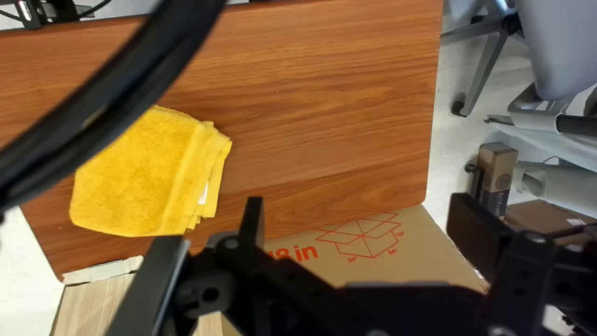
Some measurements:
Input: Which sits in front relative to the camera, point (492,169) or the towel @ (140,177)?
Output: The towel @ (140,177), it seems.
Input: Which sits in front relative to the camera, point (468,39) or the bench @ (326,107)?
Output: The bench @ (326,107), it seems.
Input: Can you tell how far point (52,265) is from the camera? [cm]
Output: About 47 cm.
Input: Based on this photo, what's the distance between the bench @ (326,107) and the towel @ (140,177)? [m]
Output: Approximately 0.26 m.
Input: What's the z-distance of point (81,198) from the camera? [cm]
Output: Maybe 42 cm.
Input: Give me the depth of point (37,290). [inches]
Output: Roughly 55 in from the viewpoint.
